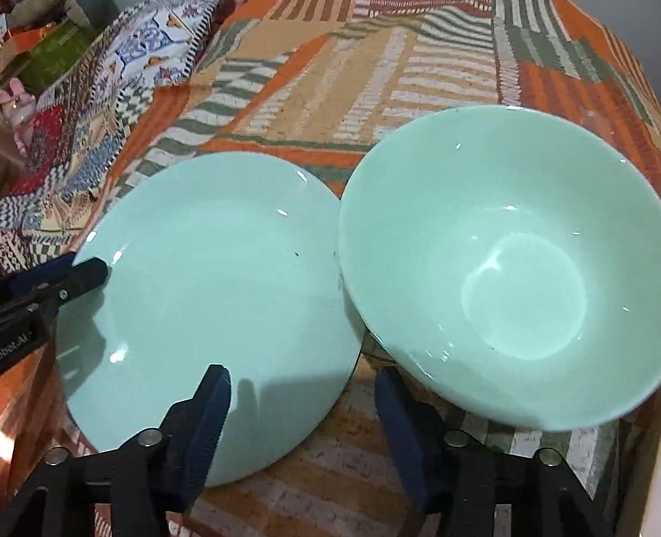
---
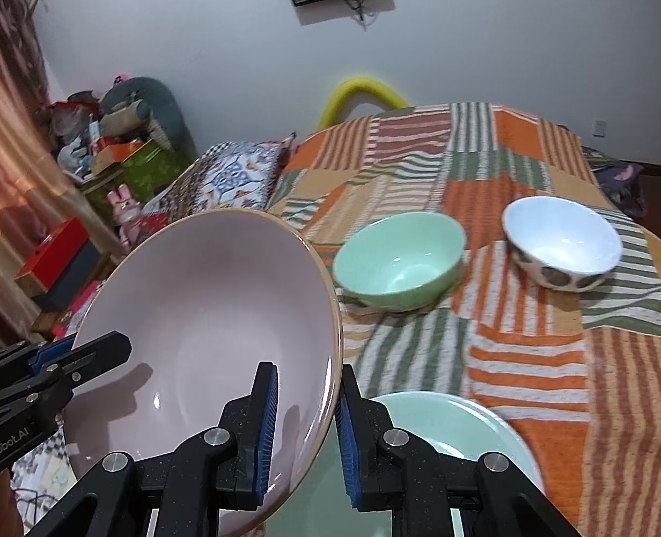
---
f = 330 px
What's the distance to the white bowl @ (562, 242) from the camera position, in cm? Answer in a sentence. The distance from the camera to the white bowl @ (562, 242) comes out to 32.9cm.
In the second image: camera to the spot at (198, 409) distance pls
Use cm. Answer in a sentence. In camera coordinates, the spot at (198, 409) has a depth of 15.4cm.
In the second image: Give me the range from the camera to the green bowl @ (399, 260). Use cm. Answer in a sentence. The distance from the camera to the green bowl @ (399, 260) comes out to 39.1cm.
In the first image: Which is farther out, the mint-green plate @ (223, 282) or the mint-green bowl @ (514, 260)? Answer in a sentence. For the mint-green plate @ (223, 282) versus the mint-green bowl @ (514, 260), the deeper object is the mint-green plate.
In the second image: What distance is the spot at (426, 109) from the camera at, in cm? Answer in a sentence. Seen from the camera, the spot at (426, 109) lies at a depth of 72.2cm.
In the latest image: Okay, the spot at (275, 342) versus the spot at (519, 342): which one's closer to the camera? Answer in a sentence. Looking at the spot at (275, 342) and the spot at (519, 342), the camera sits closer to the spot at (275, 342).
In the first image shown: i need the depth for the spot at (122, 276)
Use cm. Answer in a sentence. The spot at (122, 276) appears at a camera distance of 17.4cm.
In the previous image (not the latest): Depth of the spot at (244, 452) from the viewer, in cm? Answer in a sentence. The camera sees the spot at (244, 452) at a depth of 11.7cm.
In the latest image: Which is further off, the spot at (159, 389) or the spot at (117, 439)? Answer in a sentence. Depth comparison of the spot at (159, 389) and the spot at (117, 439): the farther is the spot at (159, 389).
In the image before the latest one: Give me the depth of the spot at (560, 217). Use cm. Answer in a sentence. The estimated depth of the spot at (560, 217) from the camera is 12.9cm.
